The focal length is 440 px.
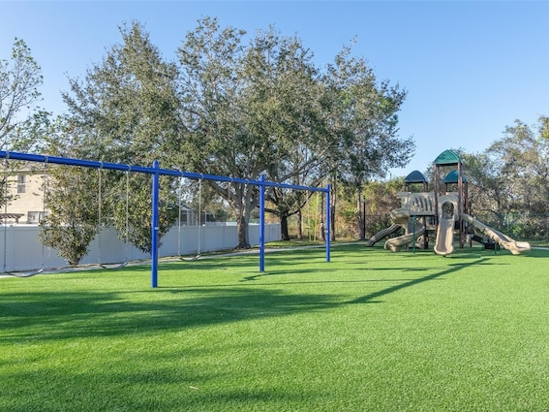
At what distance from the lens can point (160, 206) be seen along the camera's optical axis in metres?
15.2

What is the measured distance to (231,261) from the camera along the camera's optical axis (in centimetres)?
1405

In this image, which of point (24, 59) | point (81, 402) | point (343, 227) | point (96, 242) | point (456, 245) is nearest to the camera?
point (81, 402)

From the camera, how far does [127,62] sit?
1801 cm

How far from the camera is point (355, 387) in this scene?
3343 millimetres

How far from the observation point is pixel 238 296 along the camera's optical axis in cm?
742

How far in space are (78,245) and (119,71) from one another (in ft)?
29.5

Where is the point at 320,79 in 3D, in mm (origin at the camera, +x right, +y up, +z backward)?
(2086, 5828, -20183)

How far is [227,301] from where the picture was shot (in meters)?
6.95

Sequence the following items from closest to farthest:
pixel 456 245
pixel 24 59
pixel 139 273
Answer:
pixel 139 273 → pixel 24 59 → pixel 456 245

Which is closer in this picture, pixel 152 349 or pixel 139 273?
pixel 152 349

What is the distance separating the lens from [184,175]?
891 centimetres

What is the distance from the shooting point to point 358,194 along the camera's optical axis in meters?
27.6

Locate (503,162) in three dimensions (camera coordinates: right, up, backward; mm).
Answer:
(14481, 2754, -27967)

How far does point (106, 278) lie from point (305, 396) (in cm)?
759

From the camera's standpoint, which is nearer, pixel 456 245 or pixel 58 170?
pixel 58 170

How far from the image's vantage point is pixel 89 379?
3.45 meters

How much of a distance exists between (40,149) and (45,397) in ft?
59.2

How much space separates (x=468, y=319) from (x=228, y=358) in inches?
131

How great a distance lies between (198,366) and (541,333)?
150 inches

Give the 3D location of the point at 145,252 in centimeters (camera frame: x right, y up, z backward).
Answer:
(-465, -168, -1575)

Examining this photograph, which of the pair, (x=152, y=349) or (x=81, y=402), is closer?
(x=81, y=402)

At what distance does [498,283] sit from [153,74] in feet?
46.6
